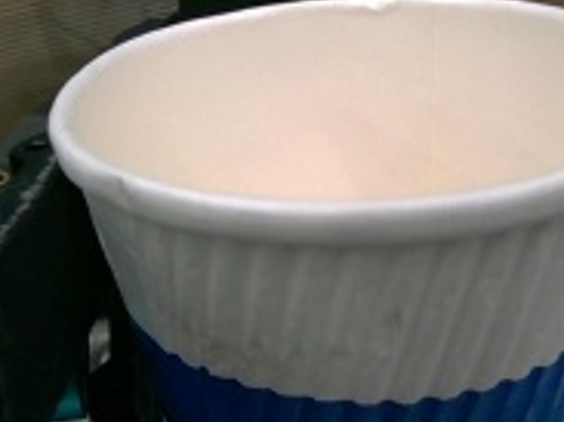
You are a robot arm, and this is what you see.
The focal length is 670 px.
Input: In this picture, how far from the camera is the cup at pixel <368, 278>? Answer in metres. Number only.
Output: 0.058
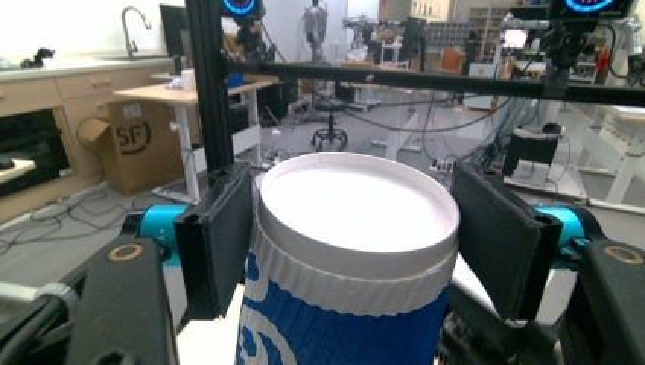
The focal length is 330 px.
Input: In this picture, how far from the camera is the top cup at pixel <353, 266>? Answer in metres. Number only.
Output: 0.074
